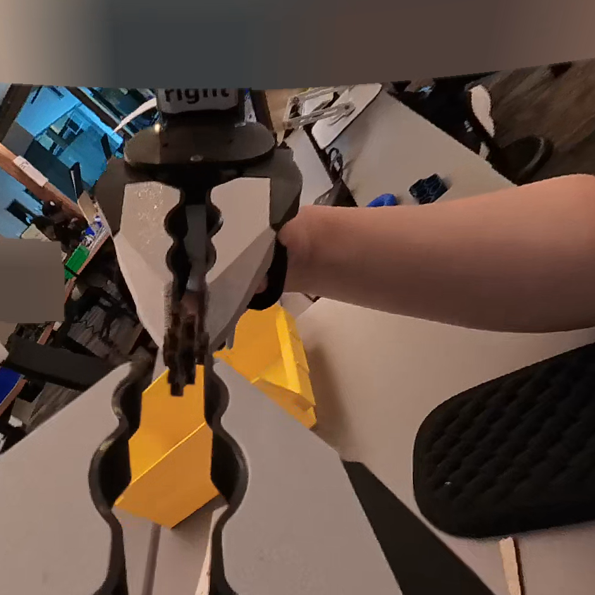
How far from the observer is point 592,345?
1.345 ft

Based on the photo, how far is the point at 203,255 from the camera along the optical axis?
0.850 feet

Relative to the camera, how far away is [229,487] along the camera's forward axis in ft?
0.314

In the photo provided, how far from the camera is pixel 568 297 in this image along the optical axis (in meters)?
0.386

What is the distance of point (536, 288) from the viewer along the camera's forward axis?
0.381m

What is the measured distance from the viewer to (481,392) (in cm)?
44.1

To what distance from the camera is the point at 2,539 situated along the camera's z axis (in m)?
0.064
